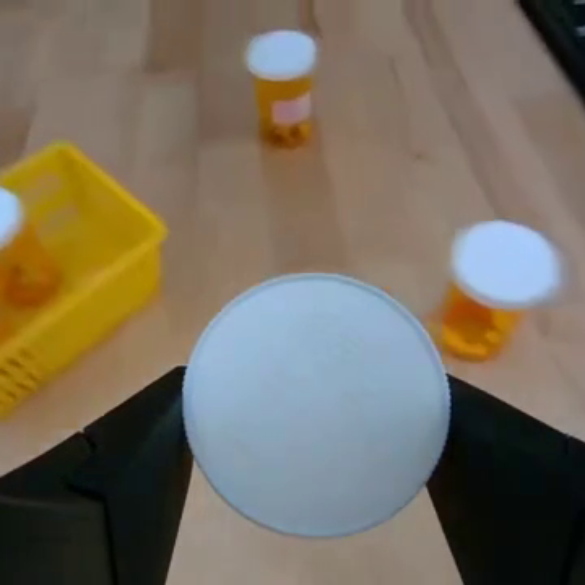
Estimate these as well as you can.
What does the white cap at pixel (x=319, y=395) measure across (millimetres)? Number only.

43

